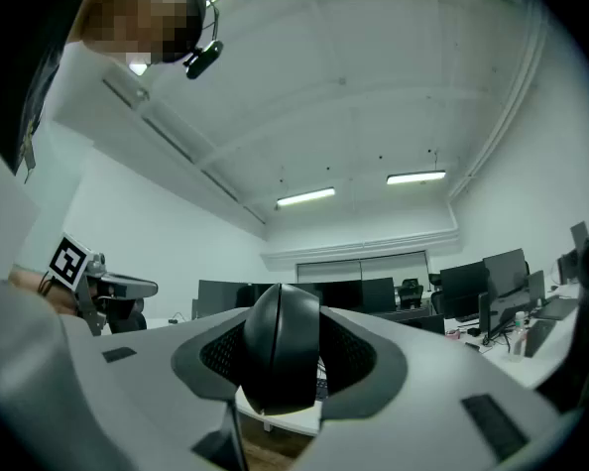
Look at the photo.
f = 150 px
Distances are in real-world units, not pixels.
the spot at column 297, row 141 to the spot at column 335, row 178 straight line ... 122 cm
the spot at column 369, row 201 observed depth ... 387 cm
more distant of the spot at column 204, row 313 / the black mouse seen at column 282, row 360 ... the spot at column 204, row 313
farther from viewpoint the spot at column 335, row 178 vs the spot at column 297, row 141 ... the spot at column 335, row 178
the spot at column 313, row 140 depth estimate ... 242 cm
